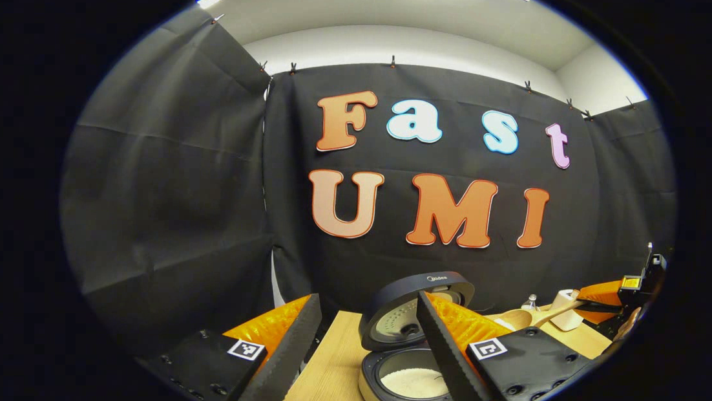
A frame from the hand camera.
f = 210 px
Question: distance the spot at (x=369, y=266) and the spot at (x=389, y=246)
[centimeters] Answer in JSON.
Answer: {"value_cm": 13.6}

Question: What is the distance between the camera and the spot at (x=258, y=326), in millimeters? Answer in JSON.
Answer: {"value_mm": 90}

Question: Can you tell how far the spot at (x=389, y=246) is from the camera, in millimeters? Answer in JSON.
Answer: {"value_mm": 805}

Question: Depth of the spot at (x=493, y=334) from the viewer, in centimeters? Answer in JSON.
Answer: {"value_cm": 6.8}

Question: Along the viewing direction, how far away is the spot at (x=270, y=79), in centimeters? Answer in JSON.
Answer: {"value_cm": 95.0}

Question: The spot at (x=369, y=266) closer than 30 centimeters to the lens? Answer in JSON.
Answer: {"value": false}

